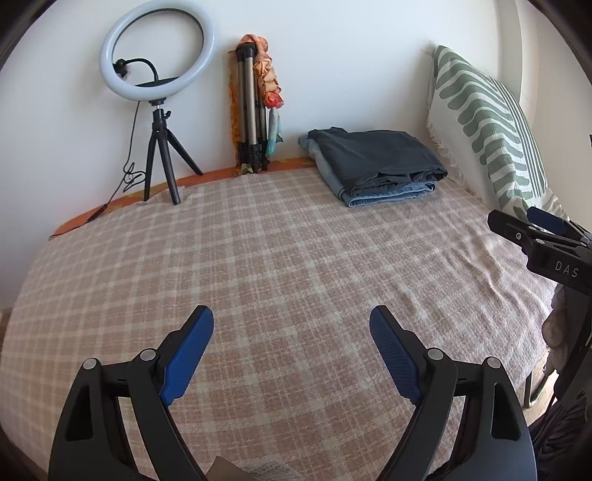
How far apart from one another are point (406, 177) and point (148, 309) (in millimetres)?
463

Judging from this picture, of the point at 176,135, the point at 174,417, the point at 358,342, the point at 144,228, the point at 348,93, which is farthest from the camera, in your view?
the point at 348,93

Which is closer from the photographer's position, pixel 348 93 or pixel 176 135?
pixel 176 135

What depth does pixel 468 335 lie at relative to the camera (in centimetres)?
19.8

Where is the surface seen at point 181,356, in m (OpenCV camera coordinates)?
(-0.042, 0.042, 0.072)

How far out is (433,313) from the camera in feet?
0.74

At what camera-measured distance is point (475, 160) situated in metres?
0.45

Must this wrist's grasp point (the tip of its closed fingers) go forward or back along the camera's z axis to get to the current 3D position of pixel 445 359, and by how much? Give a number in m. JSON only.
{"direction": "back", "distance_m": 0.068}

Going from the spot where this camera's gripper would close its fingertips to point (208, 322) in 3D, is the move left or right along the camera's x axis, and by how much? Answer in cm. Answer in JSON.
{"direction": "left", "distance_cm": 4.2}

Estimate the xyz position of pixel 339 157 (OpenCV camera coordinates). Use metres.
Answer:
(0.092, -0.176, 0.419)

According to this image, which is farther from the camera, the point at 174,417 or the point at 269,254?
the point at 269,254

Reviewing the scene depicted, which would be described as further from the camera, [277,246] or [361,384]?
[277,246]

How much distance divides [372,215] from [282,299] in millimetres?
223

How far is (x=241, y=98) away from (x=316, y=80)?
20.2 centimetres

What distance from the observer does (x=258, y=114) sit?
1.403 feet

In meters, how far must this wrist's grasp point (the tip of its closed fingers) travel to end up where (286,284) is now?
0.14

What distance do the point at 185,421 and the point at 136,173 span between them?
19.17 inches

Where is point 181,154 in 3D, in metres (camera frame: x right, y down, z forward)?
(-0.253, -0.211, 0.448)

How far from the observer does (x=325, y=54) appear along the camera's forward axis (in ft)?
1.35

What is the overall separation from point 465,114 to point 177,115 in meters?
0.77

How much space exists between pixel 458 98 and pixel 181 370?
0.81 meters

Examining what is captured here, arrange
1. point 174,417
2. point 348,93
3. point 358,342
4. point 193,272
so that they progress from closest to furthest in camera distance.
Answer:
point 174,417 < point 358,342 < point 193,272 < point 348,93

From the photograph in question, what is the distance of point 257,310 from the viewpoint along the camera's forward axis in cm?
23.9

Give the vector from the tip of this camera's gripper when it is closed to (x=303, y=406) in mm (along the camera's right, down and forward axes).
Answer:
(9, 104, 33)

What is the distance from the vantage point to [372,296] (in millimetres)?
250

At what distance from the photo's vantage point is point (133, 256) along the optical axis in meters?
0.30

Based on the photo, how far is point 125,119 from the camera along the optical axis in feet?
1.18
